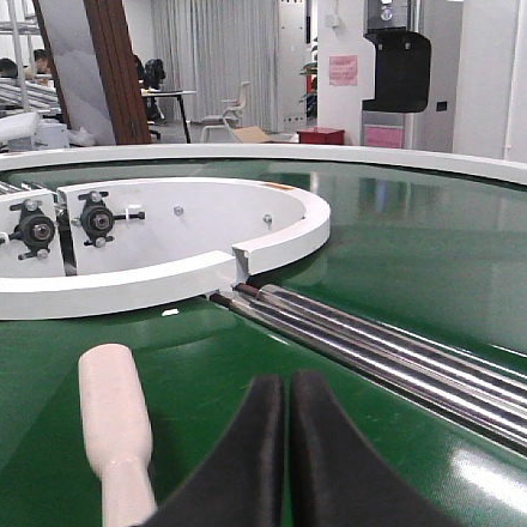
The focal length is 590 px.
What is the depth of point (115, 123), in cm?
205.3
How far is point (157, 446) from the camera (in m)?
0.42
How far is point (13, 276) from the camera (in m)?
1.01
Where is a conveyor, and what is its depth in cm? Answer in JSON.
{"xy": [473, 252], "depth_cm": 82.7}
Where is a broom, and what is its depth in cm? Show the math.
Position in the image: (115, 437)
Endpoints: (86, 450), (152, 439)
Span in pixels = sqrt((152 - 86)^2 + (450 - 439)^2) = 67 px
Real span: about 4.1 cm
Depth = focal length * real span / span in pixels = 590 * 4.1 / 67 = 36.1 cm
